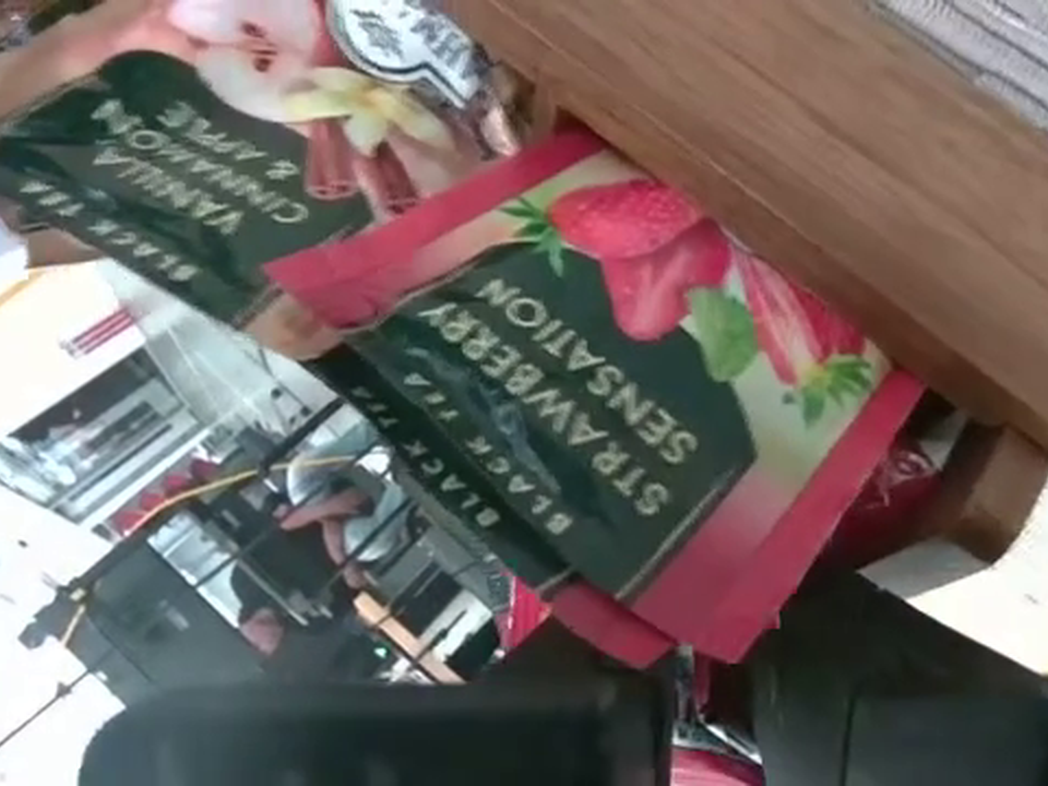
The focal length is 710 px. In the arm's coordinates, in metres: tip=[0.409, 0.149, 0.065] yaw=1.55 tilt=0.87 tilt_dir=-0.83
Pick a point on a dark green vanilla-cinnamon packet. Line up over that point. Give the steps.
Dark green vanilla-cinnamon packet: at (153, 132)
Where the gripper would land: (899, 291)
Offset right in the picture ≈ -0.070 m
Offset up in the picture ≈ 0.051 m
Picture right, in the arm's axes = (cos(yaw), sin(yaw)) = (cos(1.55), sin(1.55)) = (0.021, 1.000)
Picture up, in the arm's axes = (-sin(yaw), cos(yaw)) = (-1.000, 0.021)
Move = offset right * picture right + offset up * picture up = -0.070 * (0.021, 1.000) + 0.051 * (-1.000, 0.021) = (-0.052, -0.069) m
Target = tip + move = (0.409, 0.149) + (-0.052, -0.069) = (0.357, 0.080) m
Distance to move = sqrt((-0.052)^2 + (-0.069)^2) = 0.086 m
Lined up to begin with (within 0.02 m)? 0.086 >= 0.02, so no
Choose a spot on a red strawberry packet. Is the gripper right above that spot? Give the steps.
Red strawberry packet: at (603, 405)
Where the gripper would land: (899, 291)
Offset right in the picture ≈ -0.006 m
Offset up in the picture ≈ 0.038 m (measured in the arm's xy plane; from this camera angle, the point appears below the landing spot)
Picture right, in the arm's axes = (cos(yaw), sin(yaw)) = (cos(1.55), sin(1.55)) = (0.021, 1.000)
Picture up, in the arm's axes = (-sin(yaw), cos(yaw)) = (-1.000, 0.021)
Move = offset right * picture right + offset up * picture up = -0.006 * (0.021, 1.000) + 0.038 * (-1.000, 0.021) = (-0.038, -0.005) m
Target = tip + move = (0.409, 0.149) + (-0.038, -0.005) = (0.371, 0.144) m
Distance to move = sqrt((-0.038)^2 + (-0.005)^2) = 0.038 m
Lined up (within 0.02 m)? 0.038 >= 0.02, so no
